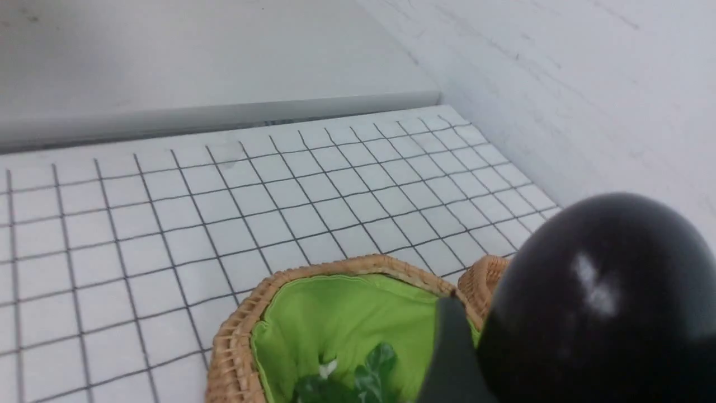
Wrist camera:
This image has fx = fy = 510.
**What's nearer the camera in this picture, pixel (223, 368) or pixel (275, 357)?**
pixel (223, 368)

**Compute the norm of the vector from pixel (226, 87) to pixel (275, 357). [centimeters]**
53.5

**Looking at this photo, what's the depth of pixel (654, 81), in centimeters?**
56.2

**Please tell me whether pixel (300, 175) or pixel (528, 169) is farther from the camera.**
pixel (528, 169)

**Need depth of pixel (241, 285) from the camera. [centimeters]**
48.3

**How far back from the lens is pixel (226, 87), in centimeters?**
75.4

